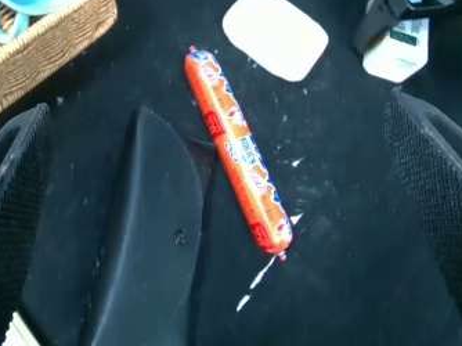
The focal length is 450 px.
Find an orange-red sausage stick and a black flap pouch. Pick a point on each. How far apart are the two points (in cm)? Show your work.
Orange-red sausage stick: at (235, 151), depth ≈ 32.7 cm
Black flap pouch: at (150, 241), depth ≈ 28.0 cm
Gap across the image ≈ 8.0 cm
Depth gap = 32.7 - 28.0 = 4.7 cm
Straight-line distance = sqrt(gap across the image^2 + depth gap^2) = sqrt(8.0^2 + 4.7^2) = 9.3 cm
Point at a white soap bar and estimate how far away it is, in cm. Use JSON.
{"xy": [275, 33], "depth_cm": 39.4}
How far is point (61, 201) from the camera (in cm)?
31.4
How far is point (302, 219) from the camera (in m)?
0.34
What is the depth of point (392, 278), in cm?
33.7
